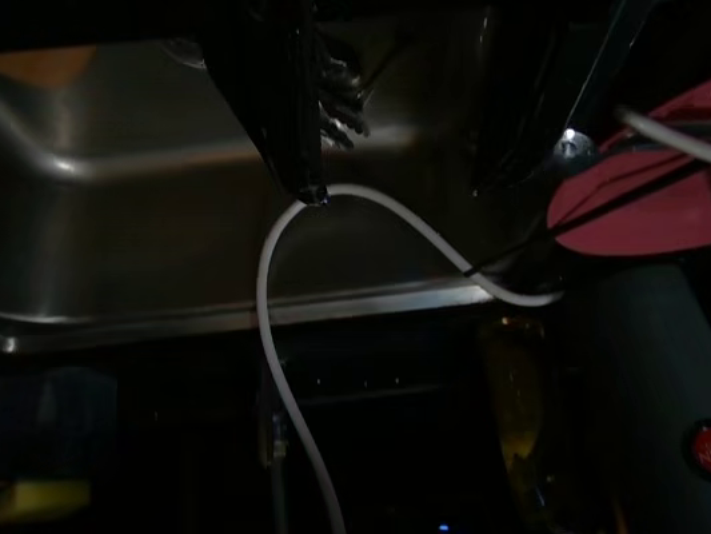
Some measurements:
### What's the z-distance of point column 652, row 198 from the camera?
The photo places point column 652, row 198 at a depth of 33.8 centimeters.

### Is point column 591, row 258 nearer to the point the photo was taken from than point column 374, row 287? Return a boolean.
true

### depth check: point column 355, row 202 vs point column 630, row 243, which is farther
Of point column 355, row 202 and point column 630, row 243, the one farther from the camera is point column 355, row 202.

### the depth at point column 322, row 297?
From where the picture was taken, point column 322, row 297 is about 53.4 centimeters away.

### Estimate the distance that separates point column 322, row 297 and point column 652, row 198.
Measured in 3D, the distance from point column 322, row 297 to point column 652, row 198 is 30.9 centimeters.

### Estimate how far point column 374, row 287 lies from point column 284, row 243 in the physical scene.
The direct distance between point column 284, row 243 and point column 374, row 287 works out to 10.8 centimeters.

